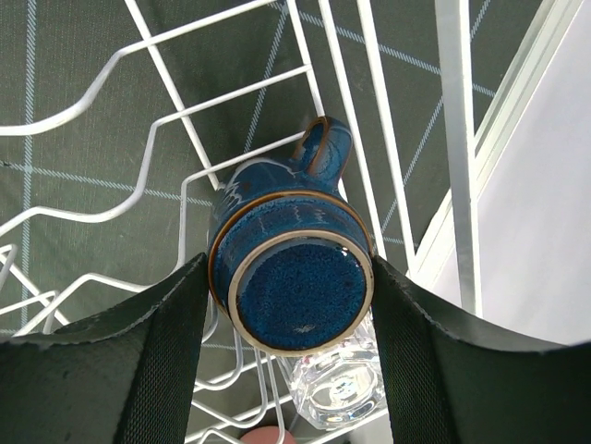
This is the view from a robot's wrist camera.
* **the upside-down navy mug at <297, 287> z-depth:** 12.1 centimeters.
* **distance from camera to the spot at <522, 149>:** 25.2 centimeters.
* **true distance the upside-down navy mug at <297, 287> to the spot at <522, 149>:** 21.8 centimeters.
